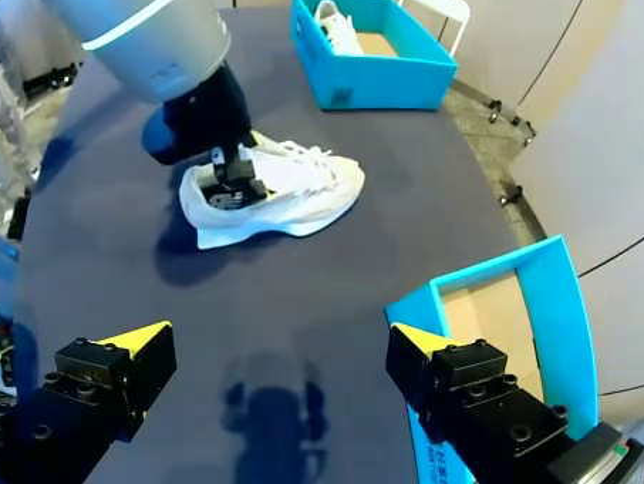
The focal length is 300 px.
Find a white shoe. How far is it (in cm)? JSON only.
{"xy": [314, 185], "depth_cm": 42.0}
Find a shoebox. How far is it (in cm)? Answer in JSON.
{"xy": [516, 299], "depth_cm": 41.6}
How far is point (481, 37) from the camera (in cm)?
146.6
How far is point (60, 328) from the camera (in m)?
0.366
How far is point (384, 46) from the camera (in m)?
0.739
